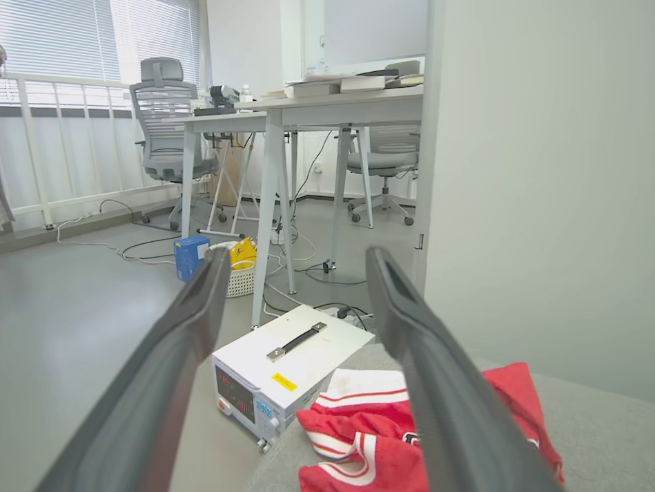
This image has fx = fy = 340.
Question: how much deeper in the frame is the basket @ (x=241, y=278) than the desk @ (x=326, y=103)
[1] 542 mm
[2] 1122 mm
Answer: 1

Question: Between the instrument case @ (x=292, y=356) and the office chair @ (x=163, y=114), what's closest to the camera?
[1] the instrument case
[2] the office chair
Answer: 1

Question: Is point (x=133, y=97) less than 1000 mm from the camera?
[1] Yes
[2] No
Answer: 2

Question: I need the actual distance from the office chair @ (x=163, y=114) to the desk @ (x=326, y=103), not the on-screen one.
[1] 1750 mm
[2] 993 mm
Answer: 1

Question: How far does the camera sit from point (x=562, y=274)?
[1] 953 mm
[2] 407 mm
[3] 623 mm
[4] 1458 mm
Answer: 3

Question: What's nearer the camera in this picture, point (x=197, y=342) or point (x=29, y=42)?
[1] point (x=29, y=42)
[2] point (x=197, y=342)
Answer: 2

Question: How far off is point (x=127, y=180) from whoever took this picture?
[1] 2652 mm
[2] 1067 mm
[3] 4179 mm
[4] 1682 mm
Answer: 1

Question: Distance of point (x=562, y=274) relative to the instrument case @ (x=292, y=356)?
[1] 394 mm
[2] 559 mm
Answer: 2

